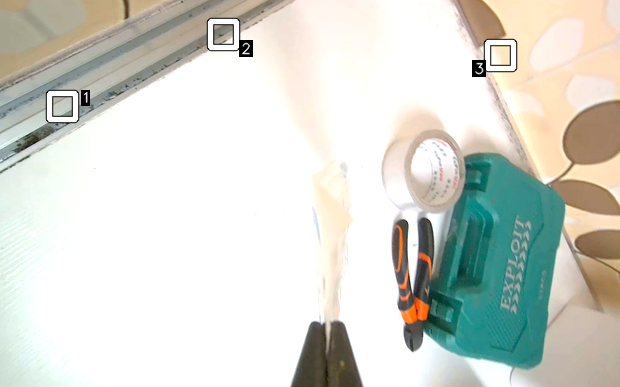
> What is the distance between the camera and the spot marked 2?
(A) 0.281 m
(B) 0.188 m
A
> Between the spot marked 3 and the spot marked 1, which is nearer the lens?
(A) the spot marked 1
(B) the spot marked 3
A
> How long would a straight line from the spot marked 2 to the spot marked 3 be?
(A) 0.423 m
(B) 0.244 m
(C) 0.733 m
A
